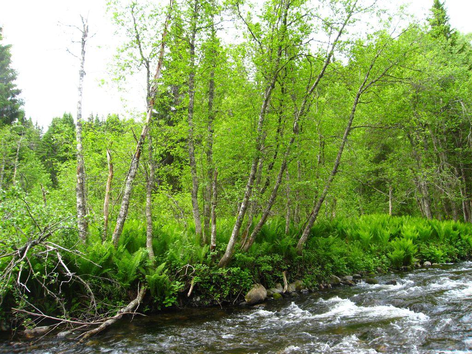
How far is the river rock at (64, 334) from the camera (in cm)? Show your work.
Endpoints: (56, 336), (72, 332)
Actual span ≈ 29.3 cm
Span in pixels = √((72 - 56)² + (336 - 332)²) = 16 px
Focal length ≈ 290 px
Depth = focal length × actual span / span in pixels = 290 × 29.3 / 16 = 531.1 cm
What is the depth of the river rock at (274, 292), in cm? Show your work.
Endpoints: (267, 293), (281, 291)
Actual span ≈ 37.5 cm
Span in pixels = √((281 - 267)² + (293 - 291)²) = 14 px
Depth = focal length × actual span / span in pixels = 290 × 37.5 / 14 = 776.8 cm
